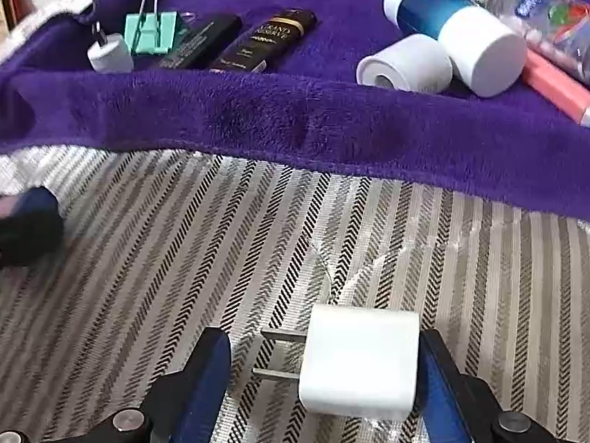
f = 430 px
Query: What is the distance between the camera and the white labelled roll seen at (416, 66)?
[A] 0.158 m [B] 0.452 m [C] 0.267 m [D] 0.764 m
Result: A
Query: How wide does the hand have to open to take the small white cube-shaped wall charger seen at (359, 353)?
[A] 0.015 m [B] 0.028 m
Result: B
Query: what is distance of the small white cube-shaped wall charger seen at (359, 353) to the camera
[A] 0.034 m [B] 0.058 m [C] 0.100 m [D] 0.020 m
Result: C
